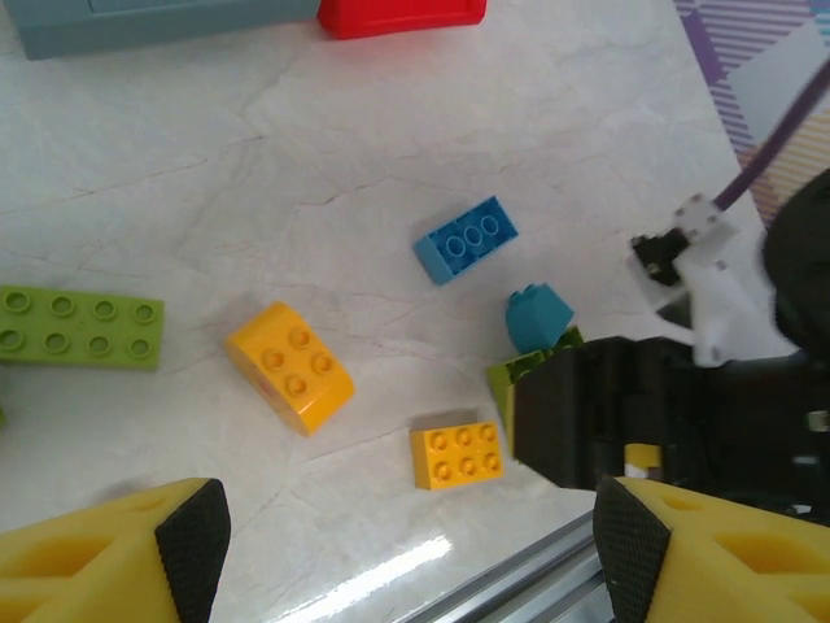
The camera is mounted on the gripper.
Operator: Do I correct left or right to get aligned with the blue brick at pixel (467, 238)?
Robot: right
Operator: Do I correct left or right to get aligned with the long green brick at pixel (78, 327)?
Robot: left
Operator: Do I correct left or right to get aligned with the slanted yellow brick at pixel (289, 365)?
Robot: left
Operator: Do I correct left or right to get aligned with the smaller yellow brick at pixel (458, 453)?
Robot: right
Operator: If the gripper moves 100 mm in the direction it points, is it still short of the slanted yellow brick at pixel (289, 365), or not?
Robot: Yes.
